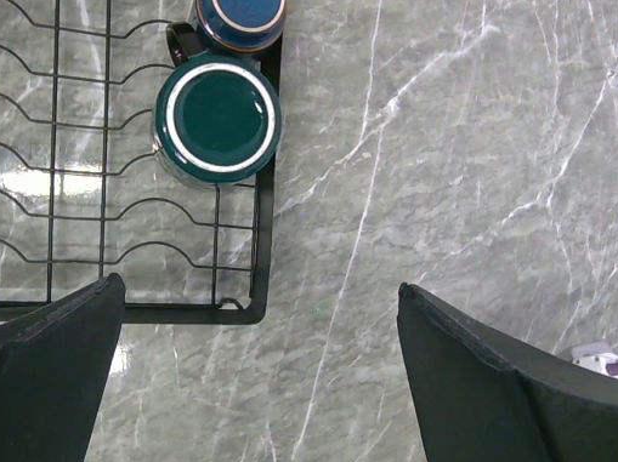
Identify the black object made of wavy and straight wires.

It is a wire dish rack.

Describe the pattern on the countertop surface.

It has a marble-like pattern of pale, branching veins.

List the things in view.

In view are a green mug, a blue mug, a black wire rack, a grey marbled surface, dark gripper fingers and a small, partly visible white and purple object.

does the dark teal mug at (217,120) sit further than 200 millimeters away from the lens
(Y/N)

Y

